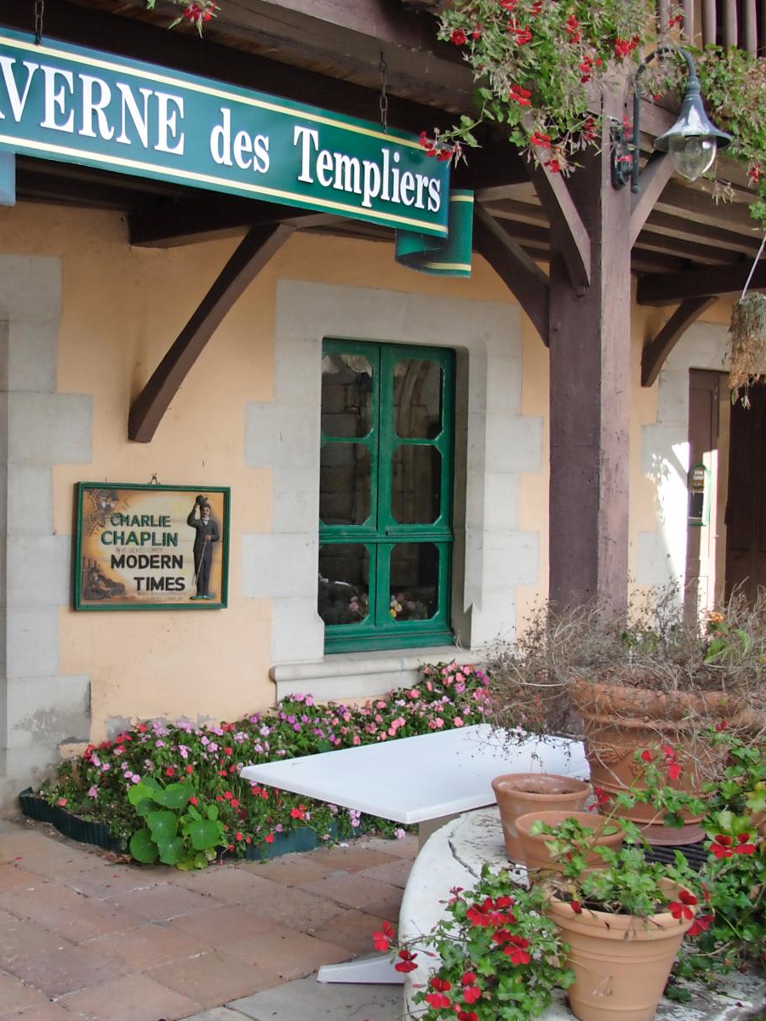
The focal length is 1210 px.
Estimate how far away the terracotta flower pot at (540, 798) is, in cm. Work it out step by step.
Edges: (491, 788), (590, 788)
Actual size ≈ 24.2 cm
Size in the image = 590 - 491 = 99 px
Distance from the camera = focal length * actual size / size in the image = 1210 * 24.2 / 99 = 295.8 cm
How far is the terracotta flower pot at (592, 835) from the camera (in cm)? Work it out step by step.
Edges: (520, 847), (626, 835)
Actual size ≈ 24.1 cm
Size in the image = sqrt((626 - 520)^2 + (847 - 835)^2) = 107 px
Distance from the camera = focal length * actual size / size in the image = 1210 * 24.1 / 107 = 272.5 cm
